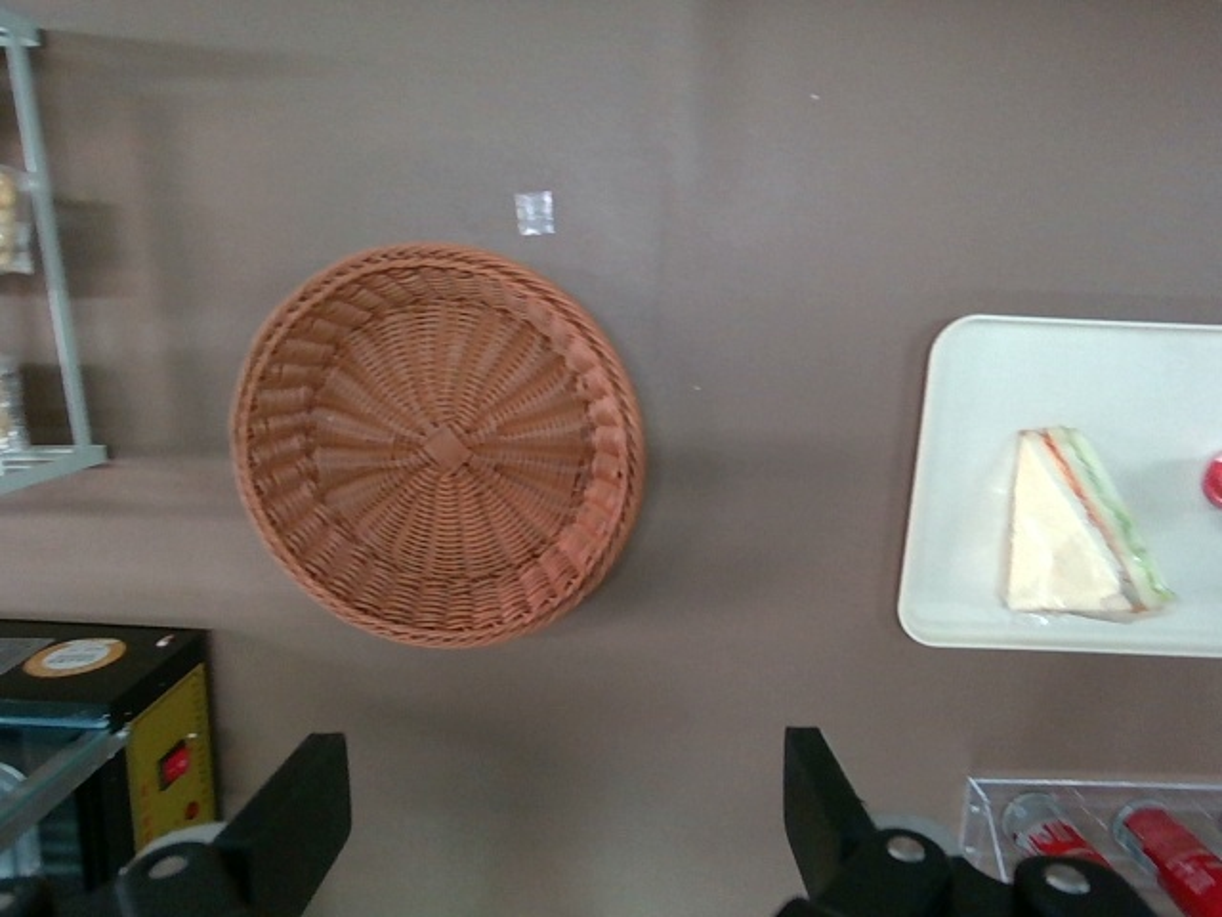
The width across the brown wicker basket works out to two hundred ninety-one millimetres.
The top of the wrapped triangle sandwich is one hundred twenty-eight millimetres above the table.
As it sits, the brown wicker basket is fifty-nine millimetres tall.
